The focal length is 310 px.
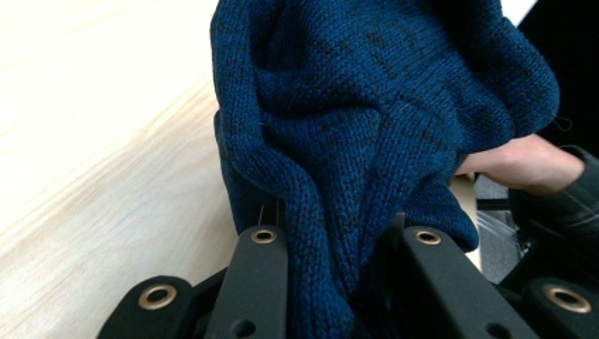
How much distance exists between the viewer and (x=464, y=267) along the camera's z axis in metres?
0.063

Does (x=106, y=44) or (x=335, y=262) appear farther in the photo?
(x=106, y=44)

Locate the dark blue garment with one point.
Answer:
[368,120]

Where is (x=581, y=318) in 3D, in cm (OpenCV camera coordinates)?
(4.7, 2.5, 5.1)

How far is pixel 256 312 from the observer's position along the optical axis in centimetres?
5.2

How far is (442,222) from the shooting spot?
9.0cm

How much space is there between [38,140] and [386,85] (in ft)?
0.724

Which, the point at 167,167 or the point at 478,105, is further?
the point at 167,167

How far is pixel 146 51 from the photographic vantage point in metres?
0.283

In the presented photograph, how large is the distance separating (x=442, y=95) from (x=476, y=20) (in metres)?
0.027

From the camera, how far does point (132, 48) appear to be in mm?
278

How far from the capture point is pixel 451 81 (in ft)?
0.337

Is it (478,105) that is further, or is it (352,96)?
(478,105)

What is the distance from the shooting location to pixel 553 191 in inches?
11.62

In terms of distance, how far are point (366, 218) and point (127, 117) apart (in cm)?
21.8

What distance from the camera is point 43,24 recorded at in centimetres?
25.8

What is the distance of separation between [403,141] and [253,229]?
0.046 meters

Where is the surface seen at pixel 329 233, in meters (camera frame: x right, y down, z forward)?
(0.007, 0.016, 0.075)
